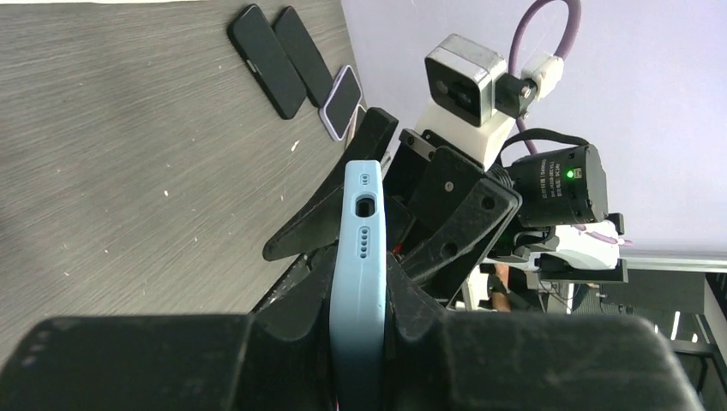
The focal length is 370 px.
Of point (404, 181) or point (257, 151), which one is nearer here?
point (404, 181)

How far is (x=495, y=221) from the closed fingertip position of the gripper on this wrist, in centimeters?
8.8

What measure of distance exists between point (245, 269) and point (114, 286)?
0.16 meters

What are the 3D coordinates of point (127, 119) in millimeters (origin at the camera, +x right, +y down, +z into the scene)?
(-226, -83, 351)

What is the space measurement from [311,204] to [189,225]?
23.9 centimetres

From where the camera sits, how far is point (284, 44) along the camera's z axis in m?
0.55

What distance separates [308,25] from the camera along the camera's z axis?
62.2 centimetres

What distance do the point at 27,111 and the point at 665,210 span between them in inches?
38.81

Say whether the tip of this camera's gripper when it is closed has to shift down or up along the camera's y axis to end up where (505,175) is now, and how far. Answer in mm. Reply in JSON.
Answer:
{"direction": "up", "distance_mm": 42}

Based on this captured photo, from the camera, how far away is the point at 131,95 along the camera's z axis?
356 mm

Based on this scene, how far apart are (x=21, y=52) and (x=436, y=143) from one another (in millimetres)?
323

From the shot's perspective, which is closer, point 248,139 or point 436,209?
point 436,209

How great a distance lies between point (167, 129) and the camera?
0.39 meters

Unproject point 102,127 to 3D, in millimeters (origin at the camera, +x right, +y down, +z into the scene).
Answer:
(-236, -72, 332)

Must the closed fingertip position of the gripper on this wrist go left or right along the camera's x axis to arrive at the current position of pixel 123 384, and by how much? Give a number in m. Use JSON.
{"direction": "left", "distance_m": 0.017}

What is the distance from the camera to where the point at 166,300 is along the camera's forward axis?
383 millimetres

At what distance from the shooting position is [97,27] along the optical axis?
33.0cm

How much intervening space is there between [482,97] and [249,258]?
38.4cm

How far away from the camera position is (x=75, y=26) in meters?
0.32

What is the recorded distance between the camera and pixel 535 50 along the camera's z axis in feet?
2.20

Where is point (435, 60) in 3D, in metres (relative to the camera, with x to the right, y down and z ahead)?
(0.040, -0.082, 0.206)

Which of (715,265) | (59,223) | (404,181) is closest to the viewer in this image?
(404,181)

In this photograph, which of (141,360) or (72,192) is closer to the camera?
(141,360)

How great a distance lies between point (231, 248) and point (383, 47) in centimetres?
53.1

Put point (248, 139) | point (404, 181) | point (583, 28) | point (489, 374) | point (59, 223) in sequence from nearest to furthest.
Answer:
point (489, 374) < point (404, 181) < point (59, 223) < point (248, 139) < point (583, 28)

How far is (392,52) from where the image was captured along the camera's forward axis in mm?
766

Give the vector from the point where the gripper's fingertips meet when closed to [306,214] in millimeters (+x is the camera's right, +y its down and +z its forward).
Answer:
(-33, -13, 83)
